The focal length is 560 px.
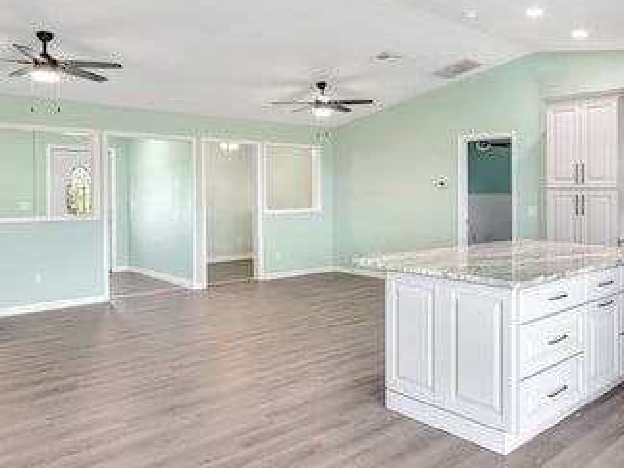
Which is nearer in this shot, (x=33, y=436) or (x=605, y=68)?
(x=33, y=436)

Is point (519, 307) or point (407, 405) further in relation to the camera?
point (407, 405)

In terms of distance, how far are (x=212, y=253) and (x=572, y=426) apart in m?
8.52

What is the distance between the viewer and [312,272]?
9.31 metres

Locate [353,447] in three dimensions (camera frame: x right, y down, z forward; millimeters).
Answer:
(239, 1116, 3053)

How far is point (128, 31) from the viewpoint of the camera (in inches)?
200

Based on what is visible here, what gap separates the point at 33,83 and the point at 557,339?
599 cm

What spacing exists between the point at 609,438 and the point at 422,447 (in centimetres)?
103

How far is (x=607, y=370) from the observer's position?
11.4 ft

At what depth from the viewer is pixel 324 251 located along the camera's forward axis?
9495 mm

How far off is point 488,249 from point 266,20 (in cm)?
283

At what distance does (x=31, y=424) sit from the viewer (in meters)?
3.63

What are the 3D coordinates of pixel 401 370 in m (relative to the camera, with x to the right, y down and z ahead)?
(0.56, 0.81, 3.41)

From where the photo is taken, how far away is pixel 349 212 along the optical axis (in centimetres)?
922

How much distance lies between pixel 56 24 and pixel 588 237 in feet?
17.0

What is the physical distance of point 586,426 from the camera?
10.2ft

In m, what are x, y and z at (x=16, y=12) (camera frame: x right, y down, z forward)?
(-2.24, -1.72, 4.51)

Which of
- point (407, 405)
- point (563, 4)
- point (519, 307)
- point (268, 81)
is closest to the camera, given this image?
point (519, 307)

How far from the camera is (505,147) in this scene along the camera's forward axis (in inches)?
285

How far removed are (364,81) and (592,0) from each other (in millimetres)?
3534

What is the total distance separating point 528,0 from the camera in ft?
13.5

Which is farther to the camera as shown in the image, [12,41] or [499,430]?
[12,41]

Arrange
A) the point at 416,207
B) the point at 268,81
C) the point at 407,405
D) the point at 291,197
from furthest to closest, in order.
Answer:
1. the point at 291,197
2. the point at 416,207
3. the point at 268,81
4. the point at 407,405
